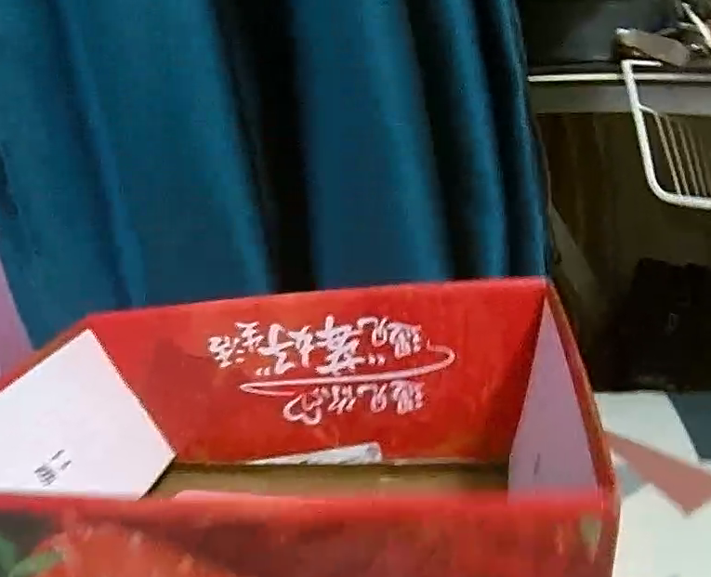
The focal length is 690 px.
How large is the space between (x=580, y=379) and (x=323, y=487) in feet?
0.683

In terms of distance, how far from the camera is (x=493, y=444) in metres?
0.414

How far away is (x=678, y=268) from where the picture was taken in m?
0.878

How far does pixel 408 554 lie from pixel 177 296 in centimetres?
42.7

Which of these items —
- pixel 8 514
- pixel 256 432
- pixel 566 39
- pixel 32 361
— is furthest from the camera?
pixel 566 39

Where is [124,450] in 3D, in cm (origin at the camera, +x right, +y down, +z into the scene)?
(-14.6, 10.1, 41.5)

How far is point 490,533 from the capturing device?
0.186 metres

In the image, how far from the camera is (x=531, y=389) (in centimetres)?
38.7

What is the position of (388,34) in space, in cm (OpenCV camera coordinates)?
(2.9, -19.0, 49.5)

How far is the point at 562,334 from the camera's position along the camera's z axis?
1.034 feet

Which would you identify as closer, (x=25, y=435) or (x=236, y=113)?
(x=25, y=435)

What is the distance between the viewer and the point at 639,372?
0.803 m

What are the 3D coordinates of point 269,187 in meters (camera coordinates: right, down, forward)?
(-0.068, -0.083, 0.563)

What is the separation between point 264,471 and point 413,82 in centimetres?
30.4

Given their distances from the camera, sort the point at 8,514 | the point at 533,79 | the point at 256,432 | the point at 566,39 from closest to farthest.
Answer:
the point at 8,514 < the point at 256,432 < the point at 533,79 < the point at 566,39

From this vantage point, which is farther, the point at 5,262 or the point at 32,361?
the point at 5,262

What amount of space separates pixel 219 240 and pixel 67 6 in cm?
22.7

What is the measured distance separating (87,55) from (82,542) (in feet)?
1.313

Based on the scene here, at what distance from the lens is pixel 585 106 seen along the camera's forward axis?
59.0 cm

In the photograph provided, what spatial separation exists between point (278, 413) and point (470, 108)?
0.290m

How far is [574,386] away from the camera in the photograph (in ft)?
0.860

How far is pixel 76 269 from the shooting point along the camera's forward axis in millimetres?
584
